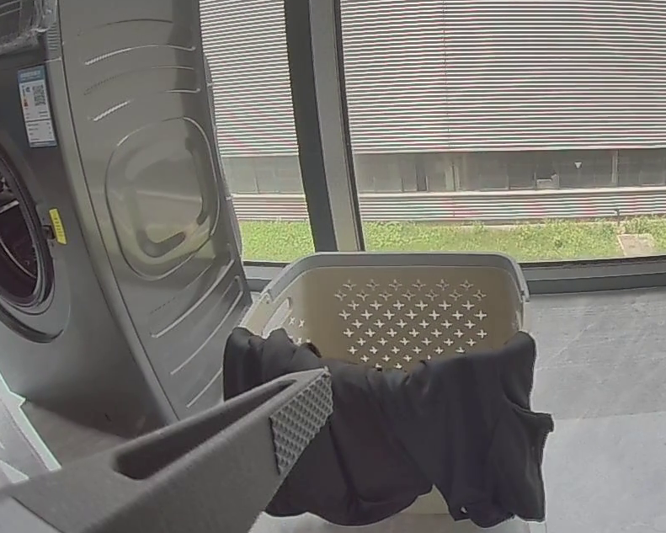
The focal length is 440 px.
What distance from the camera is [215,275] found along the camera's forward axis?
99.4 cm

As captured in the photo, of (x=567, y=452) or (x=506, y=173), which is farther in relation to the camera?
(x=506, y=173)

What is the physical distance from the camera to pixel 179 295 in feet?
2.912

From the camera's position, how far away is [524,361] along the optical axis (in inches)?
18.45

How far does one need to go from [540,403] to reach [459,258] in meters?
0.369

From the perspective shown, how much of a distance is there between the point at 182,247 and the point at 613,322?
0.966 meters

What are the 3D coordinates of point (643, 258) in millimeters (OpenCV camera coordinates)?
(859, 17, 1037)

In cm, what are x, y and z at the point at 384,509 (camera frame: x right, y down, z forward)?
(4.6, 32.7, 58.3)

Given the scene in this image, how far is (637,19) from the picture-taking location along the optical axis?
0.736 metres

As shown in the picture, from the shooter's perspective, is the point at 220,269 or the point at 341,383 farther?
the point at 220,269

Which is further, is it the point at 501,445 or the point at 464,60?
the point at 464,60

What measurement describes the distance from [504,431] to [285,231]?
3.241 feet

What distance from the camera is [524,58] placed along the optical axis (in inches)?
35.00

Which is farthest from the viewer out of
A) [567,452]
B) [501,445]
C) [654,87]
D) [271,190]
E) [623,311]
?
[271,190]

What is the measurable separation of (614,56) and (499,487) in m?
0.950

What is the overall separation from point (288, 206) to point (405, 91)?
482 millimetres

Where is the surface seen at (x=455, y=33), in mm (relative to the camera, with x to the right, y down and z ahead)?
(262, -551, 919)

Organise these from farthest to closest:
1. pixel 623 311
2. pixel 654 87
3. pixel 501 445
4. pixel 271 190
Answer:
1. pixel 271 190
2. pixel 623 311
3. pixel 654 87
4. pixel 501 445

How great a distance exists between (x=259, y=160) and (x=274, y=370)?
0.848m

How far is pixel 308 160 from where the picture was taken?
1.047 metres

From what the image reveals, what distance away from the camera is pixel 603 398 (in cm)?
75.8

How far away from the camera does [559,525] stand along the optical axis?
588mm

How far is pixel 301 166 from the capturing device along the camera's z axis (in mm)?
1059
